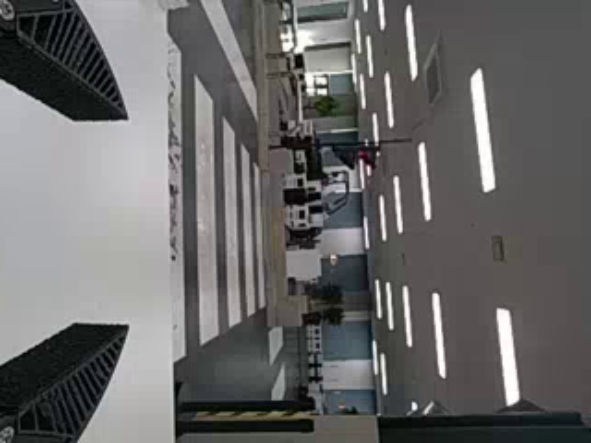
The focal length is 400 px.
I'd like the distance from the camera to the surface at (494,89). 3.971 m
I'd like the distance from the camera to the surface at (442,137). 5.675 m
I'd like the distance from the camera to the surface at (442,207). 5.843 m
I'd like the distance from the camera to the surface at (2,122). 0.321 m
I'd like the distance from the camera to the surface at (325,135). 11.236 m
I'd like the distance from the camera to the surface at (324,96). 11.057 m
